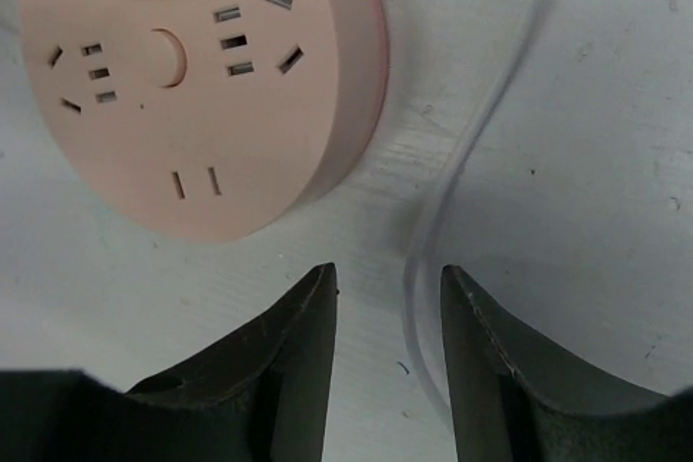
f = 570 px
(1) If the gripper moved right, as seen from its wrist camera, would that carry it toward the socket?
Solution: No.
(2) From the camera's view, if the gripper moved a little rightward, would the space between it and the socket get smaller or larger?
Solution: Larger.
